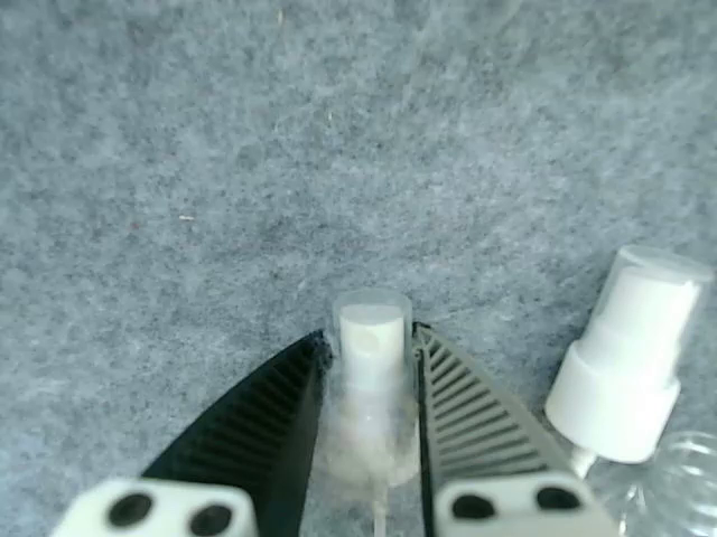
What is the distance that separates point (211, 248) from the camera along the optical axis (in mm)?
99

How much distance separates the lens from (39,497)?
0.136 meters

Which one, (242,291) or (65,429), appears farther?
(65,429)

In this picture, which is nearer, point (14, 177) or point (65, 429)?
point (14, 177)

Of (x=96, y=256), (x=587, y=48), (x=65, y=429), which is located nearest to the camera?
(x=587, y=48)

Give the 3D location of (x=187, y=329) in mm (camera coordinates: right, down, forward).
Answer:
(-36, 13, 108)

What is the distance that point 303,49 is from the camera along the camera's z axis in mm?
82

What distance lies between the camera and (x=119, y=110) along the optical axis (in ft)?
0.290

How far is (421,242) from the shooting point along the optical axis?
0.095 meters

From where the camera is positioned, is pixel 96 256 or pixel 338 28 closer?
pixel 338 28

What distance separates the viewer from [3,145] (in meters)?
0.093

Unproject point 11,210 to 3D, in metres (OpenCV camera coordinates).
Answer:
(-0.067, -0.011, 0.099)

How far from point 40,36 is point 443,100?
6.8 cm

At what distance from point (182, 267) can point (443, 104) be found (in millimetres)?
59

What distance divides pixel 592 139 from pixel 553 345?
4.2cm

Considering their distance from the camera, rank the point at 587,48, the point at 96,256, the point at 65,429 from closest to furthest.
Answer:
the point at 587,48 < the point at 96,256 < the point at 65,429

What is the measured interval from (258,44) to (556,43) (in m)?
0.047

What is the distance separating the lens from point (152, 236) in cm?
9.9

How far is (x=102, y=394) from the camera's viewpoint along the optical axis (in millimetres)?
118

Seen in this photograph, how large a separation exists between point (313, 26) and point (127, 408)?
9.4cm

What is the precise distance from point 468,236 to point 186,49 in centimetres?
5.8

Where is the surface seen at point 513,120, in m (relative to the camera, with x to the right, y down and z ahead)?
(0.026, -0.025, 0.085)

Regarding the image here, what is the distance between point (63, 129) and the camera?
0.091 m
